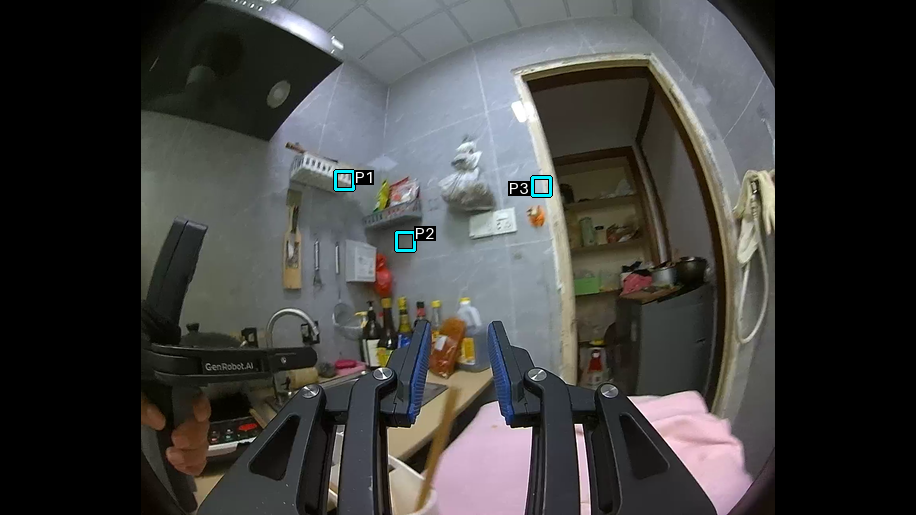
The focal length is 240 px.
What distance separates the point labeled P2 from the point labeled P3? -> Somewhere around 60.1 cm.
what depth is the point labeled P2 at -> Somewhere near 103.8 cm.
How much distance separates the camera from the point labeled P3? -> The point labeled P3 sits about 78.5 cm away.
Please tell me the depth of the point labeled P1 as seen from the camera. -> The depth is 78.7 cm.
